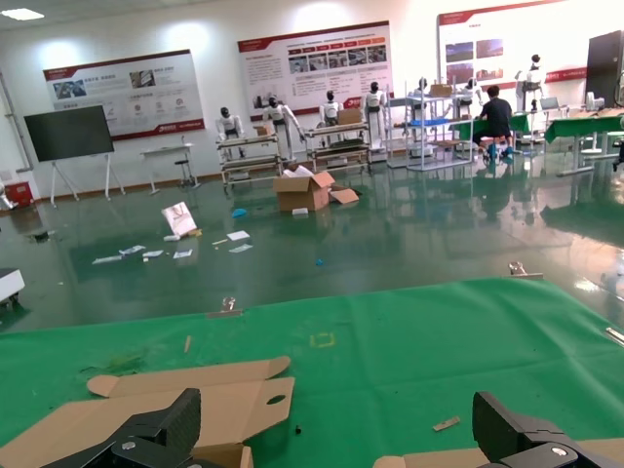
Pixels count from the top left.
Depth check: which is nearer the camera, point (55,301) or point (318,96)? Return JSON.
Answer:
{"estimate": "point (55,301)"}
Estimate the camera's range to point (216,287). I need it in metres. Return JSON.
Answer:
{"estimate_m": 2.96}
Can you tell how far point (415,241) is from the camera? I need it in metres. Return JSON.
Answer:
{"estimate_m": 3.42}
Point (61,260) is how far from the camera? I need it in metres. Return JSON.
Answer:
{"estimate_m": 3.90}
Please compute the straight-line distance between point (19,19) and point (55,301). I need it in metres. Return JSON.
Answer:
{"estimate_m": 5.06}
